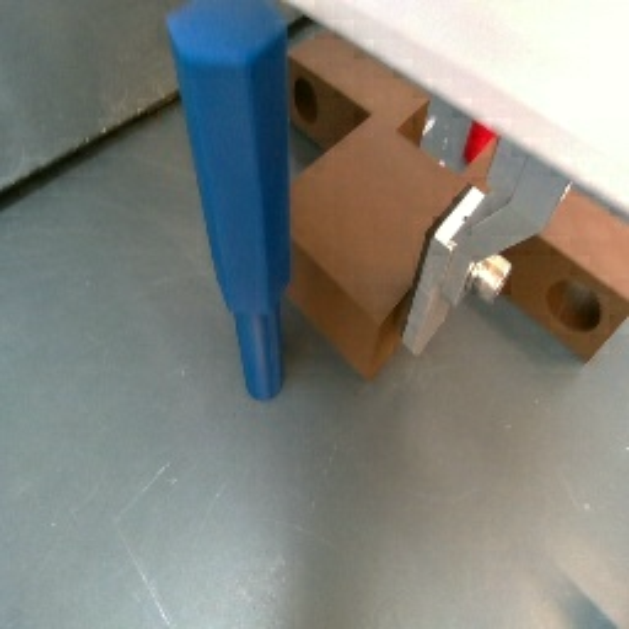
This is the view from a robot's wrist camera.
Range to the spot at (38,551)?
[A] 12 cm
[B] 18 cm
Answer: [A] 12 cm
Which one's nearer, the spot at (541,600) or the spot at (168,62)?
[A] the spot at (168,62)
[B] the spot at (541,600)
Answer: [B] the spot at (541,600)
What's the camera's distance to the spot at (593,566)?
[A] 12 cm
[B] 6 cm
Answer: [A] 12 cm
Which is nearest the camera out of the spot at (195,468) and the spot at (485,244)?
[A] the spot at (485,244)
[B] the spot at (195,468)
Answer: [A] the spot at (485,244)
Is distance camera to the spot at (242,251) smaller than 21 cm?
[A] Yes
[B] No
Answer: [A] Yes
